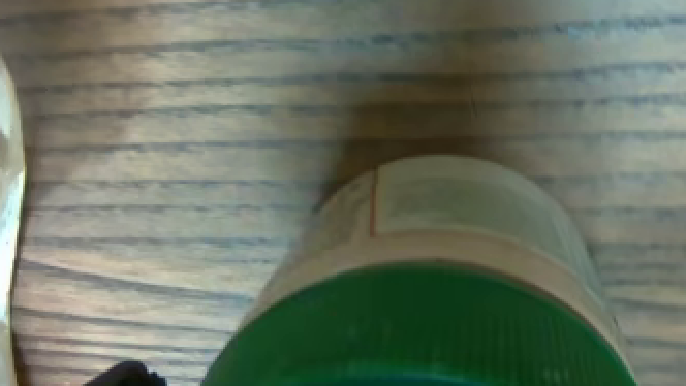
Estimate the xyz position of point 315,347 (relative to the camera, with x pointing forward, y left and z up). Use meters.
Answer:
(0.074, 0.003, -0.016)

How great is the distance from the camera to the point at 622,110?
0.13 meters

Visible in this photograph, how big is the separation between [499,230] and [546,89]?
43mm

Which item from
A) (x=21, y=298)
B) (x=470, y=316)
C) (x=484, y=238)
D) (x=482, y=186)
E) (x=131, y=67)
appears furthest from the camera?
(x=21, y=298)

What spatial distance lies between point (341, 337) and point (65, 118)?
0.11 m

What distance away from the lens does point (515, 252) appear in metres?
0.10

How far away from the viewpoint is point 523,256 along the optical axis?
100mm

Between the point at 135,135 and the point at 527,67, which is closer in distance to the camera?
the point at 527,67

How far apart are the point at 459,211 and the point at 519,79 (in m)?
0.04

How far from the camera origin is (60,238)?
6.68 inches

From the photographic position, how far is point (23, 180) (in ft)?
0.54

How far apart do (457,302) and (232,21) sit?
0.09 meters

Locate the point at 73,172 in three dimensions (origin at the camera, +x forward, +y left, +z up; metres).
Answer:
(0.164, 0.059, 0.005)

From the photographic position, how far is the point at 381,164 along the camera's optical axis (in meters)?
0.15

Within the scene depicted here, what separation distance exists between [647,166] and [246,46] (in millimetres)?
90

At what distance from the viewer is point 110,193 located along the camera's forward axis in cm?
16.4

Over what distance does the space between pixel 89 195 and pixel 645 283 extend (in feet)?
0.42

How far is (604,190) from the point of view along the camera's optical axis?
14.0cm

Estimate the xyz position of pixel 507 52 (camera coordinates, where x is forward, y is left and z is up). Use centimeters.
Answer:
(13.6, -3.4, 2.9)

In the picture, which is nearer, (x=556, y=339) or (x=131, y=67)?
(x=556, y=339)

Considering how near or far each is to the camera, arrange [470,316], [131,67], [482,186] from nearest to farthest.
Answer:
[470,316] → [482,186] → [131,67]

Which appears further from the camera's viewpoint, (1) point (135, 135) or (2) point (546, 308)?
(1) point (135, 135)

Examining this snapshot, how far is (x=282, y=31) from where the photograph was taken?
0.473ft
